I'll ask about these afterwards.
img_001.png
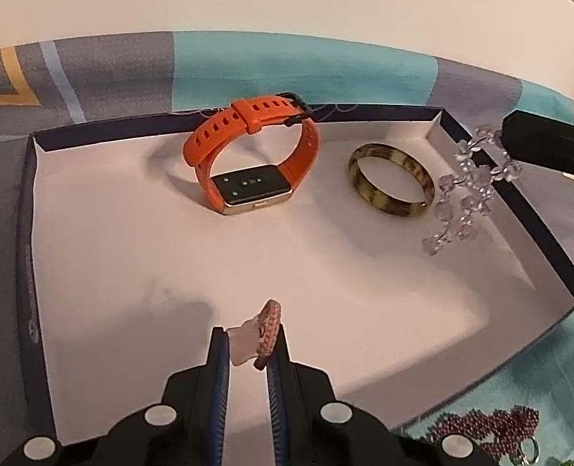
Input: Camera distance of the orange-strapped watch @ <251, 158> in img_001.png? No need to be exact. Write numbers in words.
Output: twenty-four centimetres
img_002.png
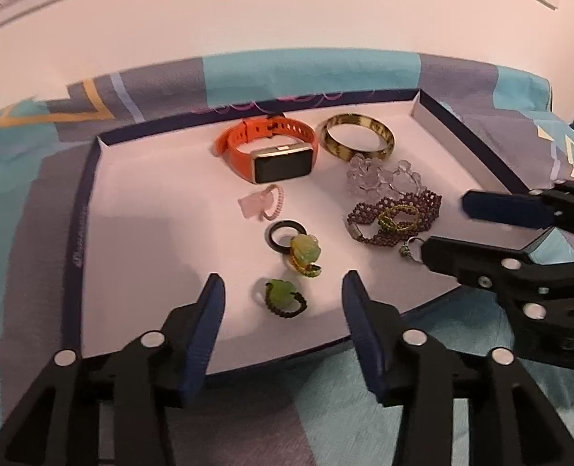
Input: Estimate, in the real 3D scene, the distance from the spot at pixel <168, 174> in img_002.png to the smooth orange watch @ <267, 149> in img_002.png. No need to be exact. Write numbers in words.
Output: eight centimetres
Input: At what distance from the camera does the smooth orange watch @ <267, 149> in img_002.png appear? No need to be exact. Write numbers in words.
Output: nineteen centimetres
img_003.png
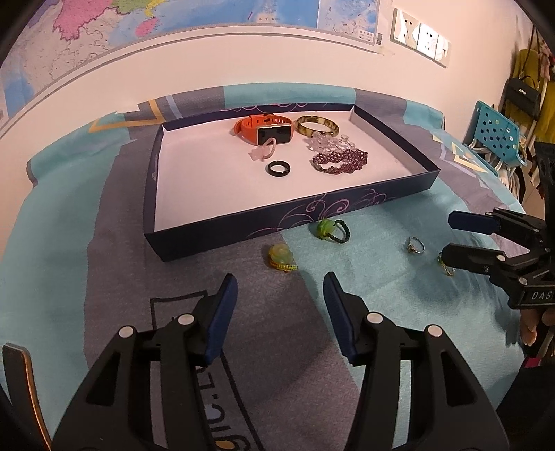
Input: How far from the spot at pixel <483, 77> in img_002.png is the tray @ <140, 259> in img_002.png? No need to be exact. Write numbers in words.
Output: forty-eight centimetres
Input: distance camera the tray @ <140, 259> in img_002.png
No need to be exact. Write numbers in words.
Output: seventeen centimetres
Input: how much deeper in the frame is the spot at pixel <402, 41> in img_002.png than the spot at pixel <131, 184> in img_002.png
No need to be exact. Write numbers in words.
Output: ten centimetres
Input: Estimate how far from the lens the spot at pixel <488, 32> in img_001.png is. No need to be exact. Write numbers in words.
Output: thirty-six centimetres
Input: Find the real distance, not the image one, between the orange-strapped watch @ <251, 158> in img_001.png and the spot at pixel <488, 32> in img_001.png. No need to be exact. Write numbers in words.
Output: thirty-three centimetres
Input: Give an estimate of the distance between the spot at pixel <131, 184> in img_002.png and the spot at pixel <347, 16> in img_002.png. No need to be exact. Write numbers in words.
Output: twenty-seven centimetres
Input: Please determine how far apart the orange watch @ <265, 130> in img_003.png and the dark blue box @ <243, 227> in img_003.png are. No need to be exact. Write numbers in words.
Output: fourteen centimetres
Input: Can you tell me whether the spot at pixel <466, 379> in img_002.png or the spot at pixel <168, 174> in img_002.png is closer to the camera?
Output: the spot at pixel <466, 379> in img_002.png
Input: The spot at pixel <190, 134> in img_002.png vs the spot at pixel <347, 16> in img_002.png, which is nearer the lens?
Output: the spot at pixel <190, 134> in img_002.png
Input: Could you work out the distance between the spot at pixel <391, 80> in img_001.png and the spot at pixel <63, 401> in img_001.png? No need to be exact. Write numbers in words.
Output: thirty-five centimetres
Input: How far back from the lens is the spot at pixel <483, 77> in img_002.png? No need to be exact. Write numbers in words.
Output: thirty-four centimetres
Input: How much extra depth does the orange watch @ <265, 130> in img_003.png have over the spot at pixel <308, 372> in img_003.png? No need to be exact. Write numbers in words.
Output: twelve centimetres
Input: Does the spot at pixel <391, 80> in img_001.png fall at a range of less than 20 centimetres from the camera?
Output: nope
